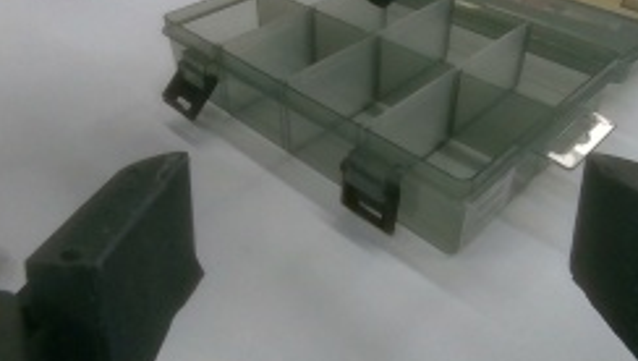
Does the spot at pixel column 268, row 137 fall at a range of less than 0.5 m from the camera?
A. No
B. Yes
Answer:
B.
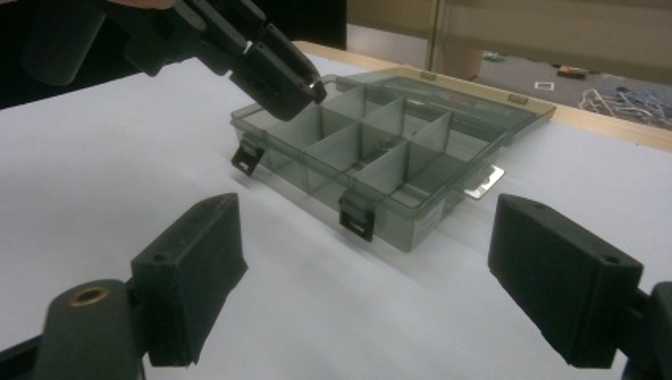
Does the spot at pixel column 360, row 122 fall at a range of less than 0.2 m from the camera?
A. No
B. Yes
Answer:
A.
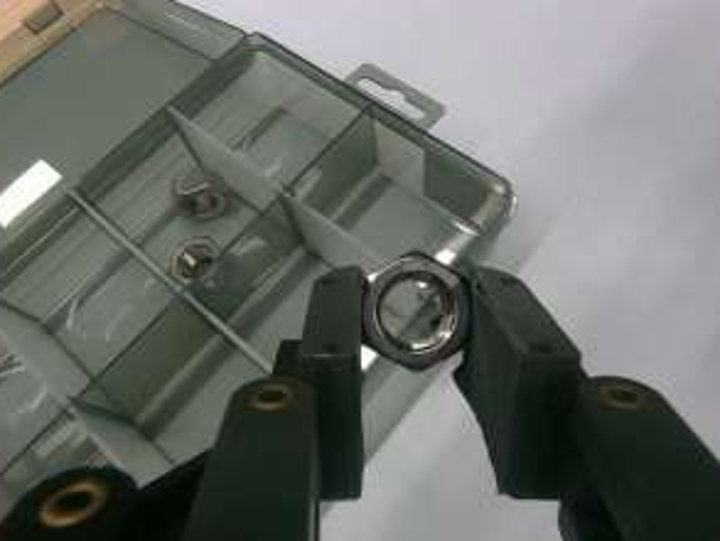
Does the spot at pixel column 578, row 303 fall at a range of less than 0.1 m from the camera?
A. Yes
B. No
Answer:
B.
